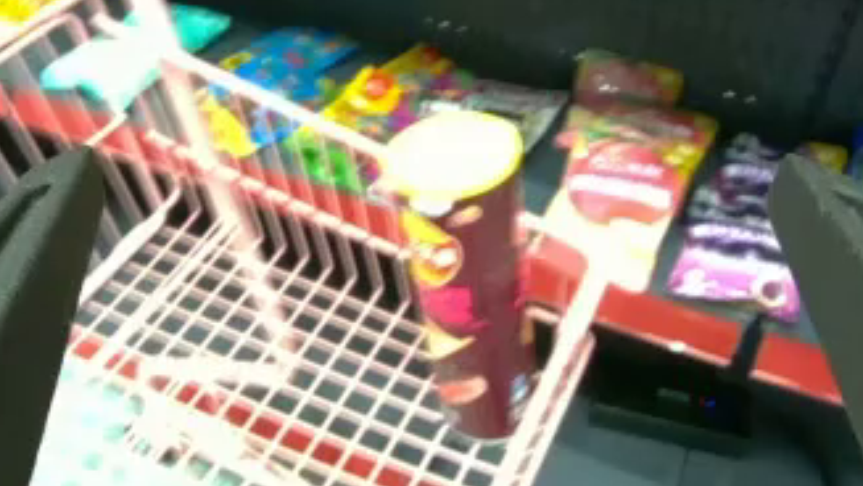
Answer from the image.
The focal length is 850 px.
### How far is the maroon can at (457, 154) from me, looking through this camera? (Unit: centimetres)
44.4 centimetres.

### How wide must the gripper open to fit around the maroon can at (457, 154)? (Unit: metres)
0.059 metres.

